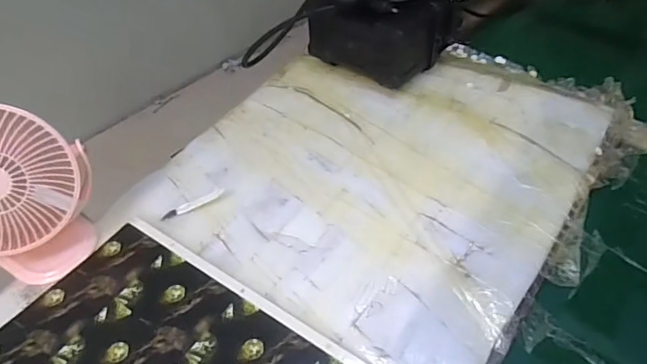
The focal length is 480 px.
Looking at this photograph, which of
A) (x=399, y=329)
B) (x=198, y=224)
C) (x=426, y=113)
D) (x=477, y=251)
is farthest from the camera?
(x=426, y=113)

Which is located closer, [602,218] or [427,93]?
[602,218]

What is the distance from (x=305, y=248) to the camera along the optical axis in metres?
0.50

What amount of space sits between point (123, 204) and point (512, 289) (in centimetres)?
43.5

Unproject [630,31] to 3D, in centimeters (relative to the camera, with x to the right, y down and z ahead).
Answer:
(57.0, -28.0, 91.3)

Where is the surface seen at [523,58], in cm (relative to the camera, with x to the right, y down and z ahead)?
(41.8, -25.9, 102.1)

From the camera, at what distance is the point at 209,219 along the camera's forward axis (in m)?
0.53

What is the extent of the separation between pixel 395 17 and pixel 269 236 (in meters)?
0.31

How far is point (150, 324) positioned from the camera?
1.462ft

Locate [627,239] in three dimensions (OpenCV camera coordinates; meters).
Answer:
(0.310, 0.059, 0.497)

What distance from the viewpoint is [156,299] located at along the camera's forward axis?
463 mm

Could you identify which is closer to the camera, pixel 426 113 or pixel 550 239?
pixel 550 239

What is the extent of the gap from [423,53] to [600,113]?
8.98 inches

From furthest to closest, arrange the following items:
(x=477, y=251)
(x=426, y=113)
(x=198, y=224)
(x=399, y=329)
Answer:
(x=426, y=113), (x=198, y=224), (x=477, y=251), (x=399, y=329)

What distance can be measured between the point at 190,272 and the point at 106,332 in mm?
94

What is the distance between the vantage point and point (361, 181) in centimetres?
55.3

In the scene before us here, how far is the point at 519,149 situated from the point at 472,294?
20.2 cm

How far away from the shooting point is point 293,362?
1.359ft

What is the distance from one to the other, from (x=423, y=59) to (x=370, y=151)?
6.20 inches

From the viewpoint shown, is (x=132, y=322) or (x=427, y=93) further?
(x=427, y=93)

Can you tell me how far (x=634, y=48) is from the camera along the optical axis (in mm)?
912

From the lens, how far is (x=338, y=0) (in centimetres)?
61.1

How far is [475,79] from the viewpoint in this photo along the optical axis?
0.66 metres
